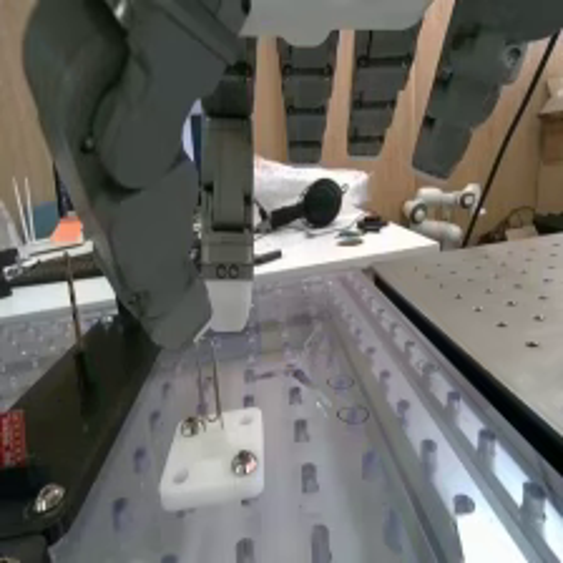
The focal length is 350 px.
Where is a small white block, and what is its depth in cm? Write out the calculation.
Position in the image: (197, 471)
Edge pixels: (165, 468), (261, 451)
Apparent size = sqrt((261 - 165)^2 + (468 - 451)^2) = 97 px
Actual size: about 3.9 cm
Distance = focal length * actual size / apparent size = 350 * 3.9 / 97 = 14.1 cm
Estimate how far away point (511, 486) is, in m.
0.121
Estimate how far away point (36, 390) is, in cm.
20.3
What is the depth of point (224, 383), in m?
0.203
